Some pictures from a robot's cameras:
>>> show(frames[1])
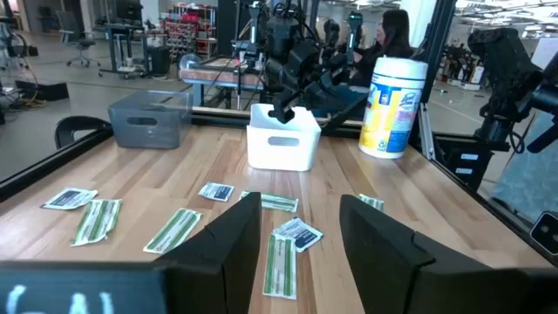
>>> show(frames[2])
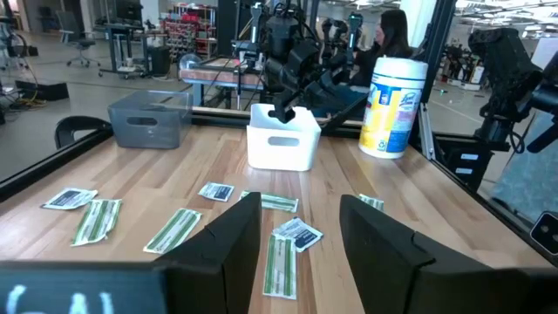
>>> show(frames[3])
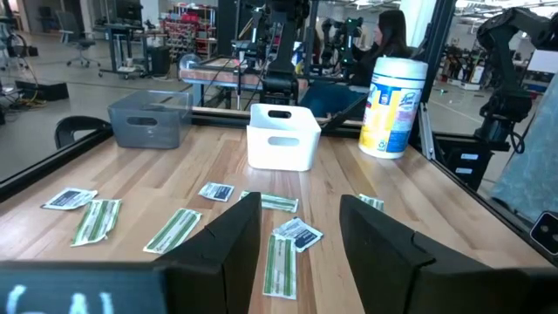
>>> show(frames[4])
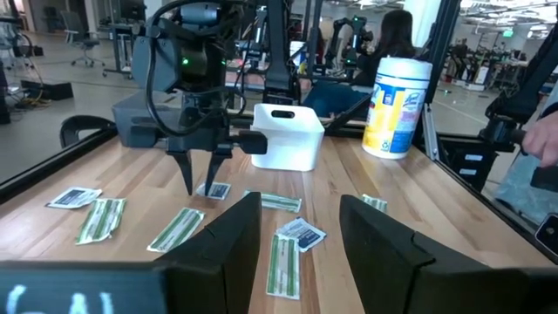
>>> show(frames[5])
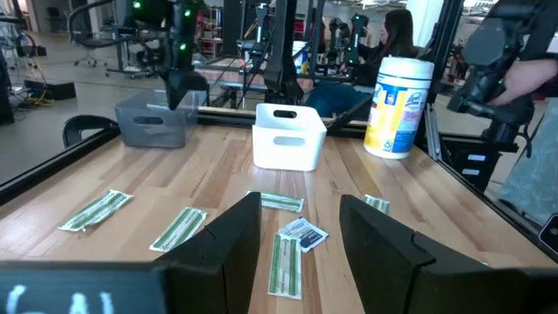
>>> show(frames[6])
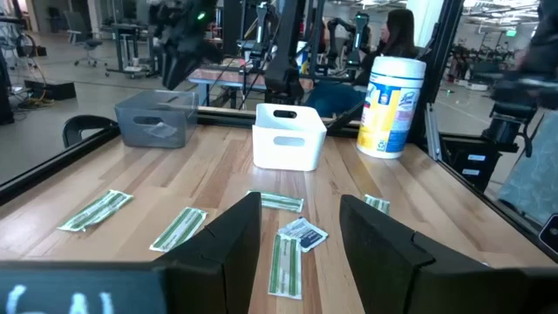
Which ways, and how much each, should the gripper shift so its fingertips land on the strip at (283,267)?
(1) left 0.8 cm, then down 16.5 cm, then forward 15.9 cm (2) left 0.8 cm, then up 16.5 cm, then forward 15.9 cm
1
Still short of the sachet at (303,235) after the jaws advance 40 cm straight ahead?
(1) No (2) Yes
1
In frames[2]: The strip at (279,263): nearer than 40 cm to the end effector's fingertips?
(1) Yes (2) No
1
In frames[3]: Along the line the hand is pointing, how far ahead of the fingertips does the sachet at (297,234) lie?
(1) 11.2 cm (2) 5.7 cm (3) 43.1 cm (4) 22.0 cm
4
